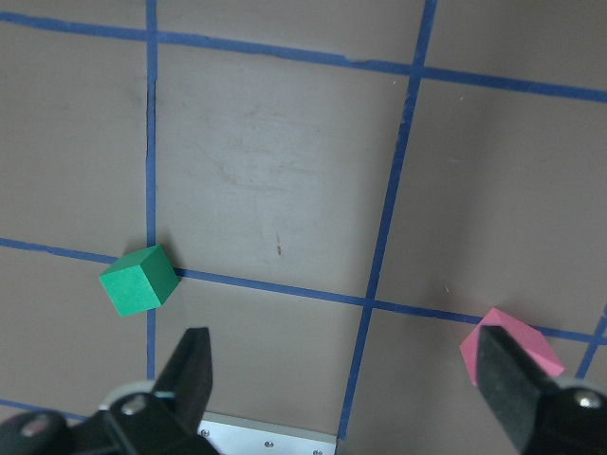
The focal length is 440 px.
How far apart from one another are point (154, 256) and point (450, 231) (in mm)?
300

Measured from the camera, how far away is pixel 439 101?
39.4 centimetres

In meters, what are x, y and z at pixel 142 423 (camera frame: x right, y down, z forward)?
(-0.035, 0.041, 0.093)

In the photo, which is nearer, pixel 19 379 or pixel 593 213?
pixel 593 213

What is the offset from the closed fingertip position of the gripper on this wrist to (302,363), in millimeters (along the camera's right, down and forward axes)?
(-22, 118, 348)

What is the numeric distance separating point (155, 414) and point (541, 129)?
40.2 cm

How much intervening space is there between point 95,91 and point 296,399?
1.304ft

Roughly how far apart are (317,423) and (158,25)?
0.46m

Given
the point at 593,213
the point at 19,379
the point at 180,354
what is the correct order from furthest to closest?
1. the point at 19,379
2. the point at 593,213
3. the point at 180,354

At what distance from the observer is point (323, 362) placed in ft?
1.65

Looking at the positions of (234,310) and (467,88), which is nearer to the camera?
(467,88)

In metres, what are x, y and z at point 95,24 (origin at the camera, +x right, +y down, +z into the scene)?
(-0.195, -0.183, 0.399)

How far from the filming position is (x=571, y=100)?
1.258 ft

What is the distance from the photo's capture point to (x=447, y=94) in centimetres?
39.1

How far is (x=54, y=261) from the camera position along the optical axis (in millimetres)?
491

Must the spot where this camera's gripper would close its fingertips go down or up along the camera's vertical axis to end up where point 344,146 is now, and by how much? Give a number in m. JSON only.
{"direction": "up", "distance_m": 0.114}

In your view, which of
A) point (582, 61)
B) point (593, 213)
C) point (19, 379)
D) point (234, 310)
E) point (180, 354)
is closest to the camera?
point (180, 354)

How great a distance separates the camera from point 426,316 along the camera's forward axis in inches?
18.51

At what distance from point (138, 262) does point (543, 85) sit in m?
0.40

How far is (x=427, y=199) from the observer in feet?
1.40

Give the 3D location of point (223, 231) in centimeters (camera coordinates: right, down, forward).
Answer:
(-9.1, 0.6, 45.9)

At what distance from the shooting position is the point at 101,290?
499 millimetres

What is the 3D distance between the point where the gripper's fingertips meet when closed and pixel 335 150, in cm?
28.2

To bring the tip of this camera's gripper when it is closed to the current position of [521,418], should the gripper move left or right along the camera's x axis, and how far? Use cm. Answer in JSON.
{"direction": "right", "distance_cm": 4.2}

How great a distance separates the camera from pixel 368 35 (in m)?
0.38

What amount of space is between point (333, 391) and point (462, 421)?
153 mm
